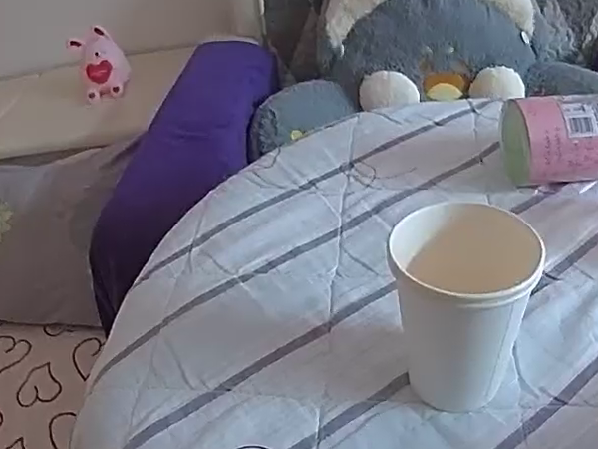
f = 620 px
Operator: If a torch held at the camera lights two identical objects, which ends up lit more weakly, the white paper cup or the plush toy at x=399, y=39?
Robot: The plush toy
Operator: Which way should the camera turn, left or right, for the plush toy to still be visible after whatever is at the centre of the current view has left the frame?
Robot: Right
Operator: If only the right half of the picture were kept, would the white paper cup be cropped out?
Robot: No
Operator: Turning the image 90 degrees counterclockwise, in which half would the white paper cup land, bottom or top?
Robot: Top
Operator: To touch the plush toy, would the camera have to travel farther than the white paper cup is from it?
Robot: Yes
